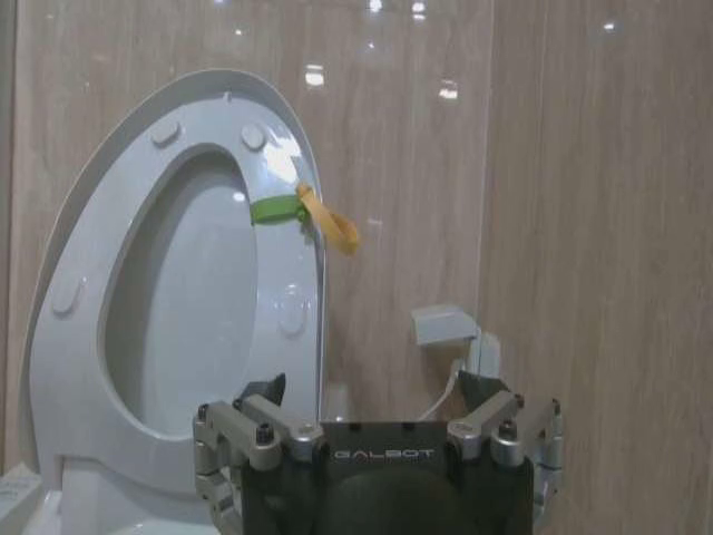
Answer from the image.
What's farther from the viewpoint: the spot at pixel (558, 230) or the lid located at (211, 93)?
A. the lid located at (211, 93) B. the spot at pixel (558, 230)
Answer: A
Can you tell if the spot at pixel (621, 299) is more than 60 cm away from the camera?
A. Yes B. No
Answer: B
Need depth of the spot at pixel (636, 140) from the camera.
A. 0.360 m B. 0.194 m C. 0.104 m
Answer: A
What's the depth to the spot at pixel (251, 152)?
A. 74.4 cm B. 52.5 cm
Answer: B
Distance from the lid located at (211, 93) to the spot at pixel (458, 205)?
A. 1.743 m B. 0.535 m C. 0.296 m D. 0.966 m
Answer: B
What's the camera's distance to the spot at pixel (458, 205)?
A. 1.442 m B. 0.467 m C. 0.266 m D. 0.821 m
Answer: D
